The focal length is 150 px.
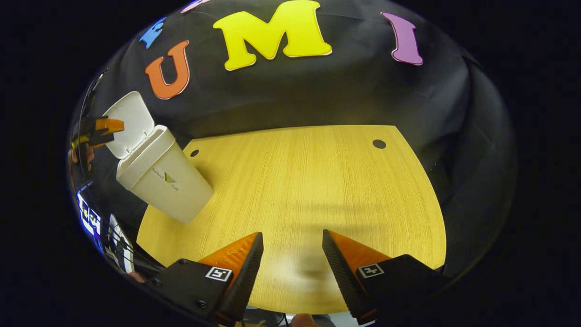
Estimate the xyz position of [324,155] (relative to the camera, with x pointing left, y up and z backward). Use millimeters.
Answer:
(-115, 31, -500)

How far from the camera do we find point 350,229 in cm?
30.8

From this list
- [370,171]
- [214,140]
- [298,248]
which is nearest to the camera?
[298,248]

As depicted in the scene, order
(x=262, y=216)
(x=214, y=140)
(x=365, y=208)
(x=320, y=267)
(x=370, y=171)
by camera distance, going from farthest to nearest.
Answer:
(x=214, y=140) → (x=370, y=171) → (x=262, y=216) → (x=365, y=208) → (x=320, y=267)

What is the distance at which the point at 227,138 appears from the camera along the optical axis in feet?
2.25

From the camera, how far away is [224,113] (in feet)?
1.89

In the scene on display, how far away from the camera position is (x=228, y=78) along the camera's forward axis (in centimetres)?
44.0

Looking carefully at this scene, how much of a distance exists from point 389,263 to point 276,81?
570mm

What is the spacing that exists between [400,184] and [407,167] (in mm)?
92

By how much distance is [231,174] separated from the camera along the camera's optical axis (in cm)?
50.4

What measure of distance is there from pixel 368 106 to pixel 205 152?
744mm

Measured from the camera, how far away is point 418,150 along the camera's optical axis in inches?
24.79

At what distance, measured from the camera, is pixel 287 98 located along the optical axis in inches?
20.26

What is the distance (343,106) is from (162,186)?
2.178ft

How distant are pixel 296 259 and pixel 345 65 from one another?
2.110 feet

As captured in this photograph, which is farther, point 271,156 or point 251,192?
point 271,156

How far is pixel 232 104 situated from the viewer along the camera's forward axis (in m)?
0.54

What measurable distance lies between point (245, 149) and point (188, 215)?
1.191ft

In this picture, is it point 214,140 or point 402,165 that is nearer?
point 402,165

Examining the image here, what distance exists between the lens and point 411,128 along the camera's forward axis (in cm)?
53.4

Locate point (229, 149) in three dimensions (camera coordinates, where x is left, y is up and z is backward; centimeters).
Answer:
(26.4, 6.8, -61.5)

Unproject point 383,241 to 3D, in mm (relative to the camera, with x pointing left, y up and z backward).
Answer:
(-220, -207, -264)

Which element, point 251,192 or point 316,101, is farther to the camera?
point 316,101
